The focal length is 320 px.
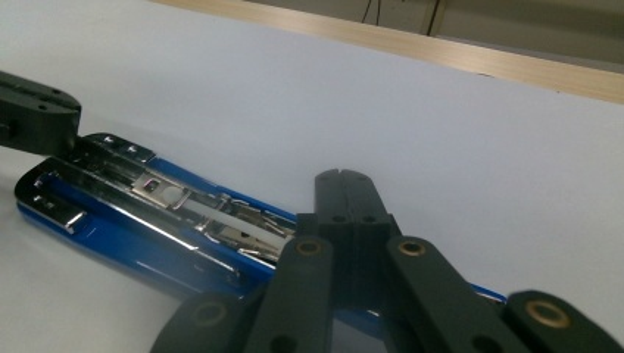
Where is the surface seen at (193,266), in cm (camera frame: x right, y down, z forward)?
(-4.8, 3.7, 12.9)

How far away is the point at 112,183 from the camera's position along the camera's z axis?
13.4cm

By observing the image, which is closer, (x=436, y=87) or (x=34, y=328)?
(x=34, y=328)

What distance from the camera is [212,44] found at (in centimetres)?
28.1

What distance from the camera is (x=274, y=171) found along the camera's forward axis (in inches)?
7.14

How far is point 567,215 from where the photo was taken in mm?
163

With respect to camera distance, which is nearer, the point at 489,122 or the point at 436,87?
the point at 489,122

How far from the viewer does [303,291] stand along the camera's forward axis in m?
0.056

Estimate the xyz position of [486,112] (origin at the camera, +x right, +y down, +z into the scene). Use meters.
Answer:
(0.121, -0.044, 0.221)

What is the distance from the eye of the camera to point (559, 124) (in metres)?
0.213

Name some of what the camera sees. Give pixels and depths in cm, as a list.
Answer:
- open metal channel [177,202]: 12.6 cm

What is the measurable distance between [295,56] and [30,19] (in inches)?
10.55

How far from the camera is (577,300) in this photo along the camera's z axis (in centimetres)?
13.4

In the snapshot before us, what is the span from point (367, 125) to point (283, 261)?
158 millimetres

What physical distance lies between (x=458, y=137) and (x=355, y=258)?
0.155 metres

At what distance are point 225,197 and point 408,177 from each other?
0.337ft

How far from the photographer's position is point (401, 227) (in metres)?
0.158
